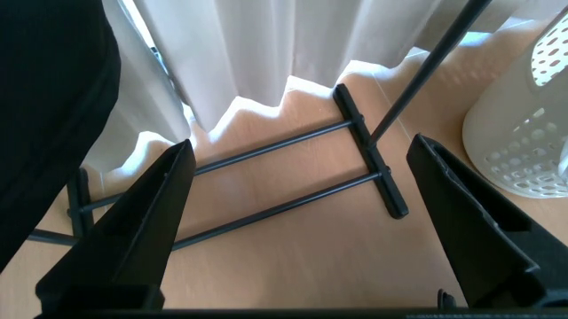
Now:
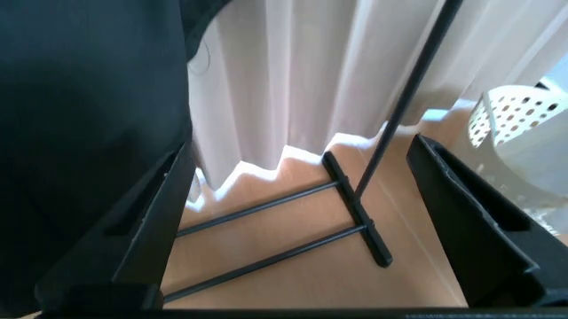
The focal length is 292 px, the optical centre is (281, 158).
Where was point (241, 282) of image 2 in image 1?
[240, 234]
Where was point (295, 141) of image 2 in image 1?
[301, 71]
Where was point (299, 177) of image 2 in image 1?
[306, 114]
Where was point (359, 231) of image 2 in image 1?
[373, 179]
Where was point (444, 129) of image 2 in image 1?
[482, 56]
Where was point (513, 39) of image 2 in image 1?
out of view
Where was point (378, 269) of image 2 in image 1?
[391, 221]
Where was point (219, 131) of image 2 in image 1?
[206, 61]
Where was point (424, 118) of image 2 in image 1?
[462, 43]
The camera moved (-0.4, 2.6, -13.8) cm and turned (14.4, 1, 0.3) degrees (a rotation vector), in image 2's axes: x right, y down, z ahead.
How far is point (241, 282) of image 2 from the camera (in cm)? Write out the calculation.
Same point in image 1: (240, 234)
Lens distortion: small
Corrected for the turn = (240, 234) rotated by (-14.4, -1, -0.3) degrees = (231, 320)
Shift in y = 320 - 282 = 38 px
Pixels from centre = 320 - 158 = 162 px
Depth = (focal length * move down - pixels from centre * move ahead) / shift = (292 * 2.6 - 162 * (-13.8)) / 38 = (759.2 - (-2235.6)) / 38 = 2994.8 / 38 = 78.8 cm
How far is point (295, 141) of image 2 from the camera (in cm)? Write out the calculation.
Same point in image 1: (301, 71)
Lens distortion: small
Corrected for the turn = (301, 71) rotated by (-14.4, -1, -0.3) degrees = (295, 147)
Shift in y = 147 - 141 = 6 px, too small to triangulate
Depth by eye ~ 101.9 cm
